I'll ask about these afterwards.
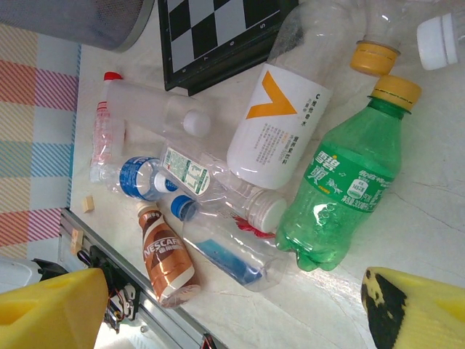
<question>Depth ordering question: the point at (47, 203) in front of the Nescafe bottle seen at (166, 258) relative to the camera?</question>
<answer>No.</answer>
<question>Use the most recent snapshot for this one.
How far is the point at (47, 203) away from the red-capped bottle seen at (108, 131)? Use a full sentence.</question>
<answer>From the point at (47, 203) to the red-capped bottle seen at (108, 131) it is 0.398 m.</answer>
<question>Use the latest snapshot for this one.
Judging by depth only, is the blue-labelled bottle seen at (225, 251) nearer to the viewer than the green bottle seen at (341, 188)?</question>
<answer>No.</answer>
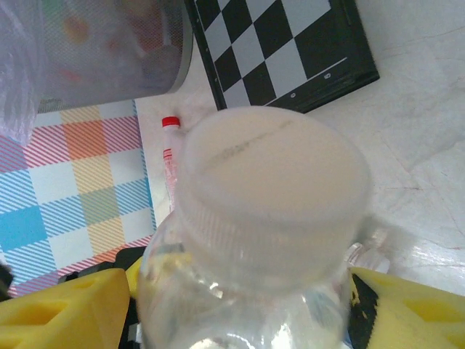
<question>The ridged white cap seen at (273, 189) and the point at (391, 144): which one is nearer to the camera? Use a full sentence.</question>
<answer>Between the ridged white cap seen at (273, 189) and the point at (391, 144), the one that comes first in depth is the ridged white cap seen at (273, 189).</answer>
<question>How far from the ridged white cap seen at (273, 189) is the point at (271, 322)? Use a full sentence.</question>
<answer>The actual distance between the point at (271, 322) and the ridged white cap seen at (273, 189) is close to 0.036 m.</answer>
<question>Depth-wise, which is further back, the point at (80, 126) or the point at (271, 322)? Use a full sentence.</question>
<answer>Of the point at (80, 126) and the point at (271, 322), the camera is farther from the point at (80, 126).</answer>
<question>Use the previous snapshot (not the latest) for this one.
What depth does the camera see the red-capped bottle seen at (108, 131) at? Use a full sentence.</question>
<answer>From where the picture was taken, the red-capped bottle seen at (108, 131) is about 0.491 m away.</answer>
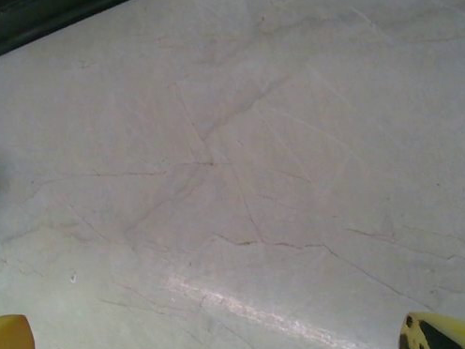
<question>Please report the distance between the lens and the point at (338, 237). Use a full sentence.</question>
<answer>The point at (338, 237) lies at roughly 0.204 m from the camera.</answer>
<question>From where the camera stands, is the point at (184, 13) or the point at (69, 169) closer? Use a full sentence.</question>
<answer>Of the point at (184, 13) and the point at (69, 169), the camera is closer to the point at (184, 13).</answer>
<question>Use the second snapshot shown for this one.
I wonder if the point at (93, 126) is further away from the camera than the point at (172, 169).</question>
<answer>Yes.</answer>
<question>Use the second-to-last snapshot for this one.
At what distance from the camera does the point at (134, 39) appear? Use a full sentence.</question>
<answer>Seen from the camera, the point at (134, 39) lies at a depth of 0.385 m.</answer>
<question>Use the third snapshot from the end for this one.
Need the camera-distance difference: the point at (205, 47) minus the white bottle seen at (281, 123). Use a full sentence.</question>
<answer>Subtracting the depth of the white bottle seen at (281, 123) from that of the point at (205, 47) gives 0.089 m.</answer>
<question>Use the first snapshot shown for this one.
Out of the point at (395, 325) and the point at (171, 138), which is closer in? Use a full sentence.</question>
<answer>Comparing how far the point at (395, 325) and the point at (171, 138) are from the camera, the nearer is the point at (395, 325).</answer>
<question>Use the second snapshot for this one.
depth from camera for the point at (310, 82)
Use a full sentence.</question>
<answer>Looking through the camera, the point at (310, 82) is about 0.250 m away.</answer>
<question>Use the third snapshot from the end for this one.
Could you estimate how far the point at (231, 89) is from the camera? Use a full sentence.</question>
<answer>From where the picture was taken, the point at (231, 89) is about 0.353 m away.</answer>
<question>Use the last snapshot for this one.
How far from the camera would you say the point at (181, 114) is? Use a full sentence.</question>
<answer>From the lens, the point at (181, 114) is about 0.239 m away.</answer>
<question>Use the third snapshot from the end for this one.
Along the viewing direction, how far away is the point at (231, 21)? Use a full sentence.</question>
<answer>The z-distance from the camera to the point at (231, 21) is 0.298 m.</answer>
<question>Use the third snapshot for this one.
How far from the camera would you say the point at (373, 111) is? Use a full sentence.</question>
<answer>The camera is separated from the point at (373, 111) by 0.193 m.</answer>
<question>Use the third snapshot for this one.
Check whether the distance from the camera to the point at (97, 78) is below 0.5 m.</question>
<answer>Yes.</answer>
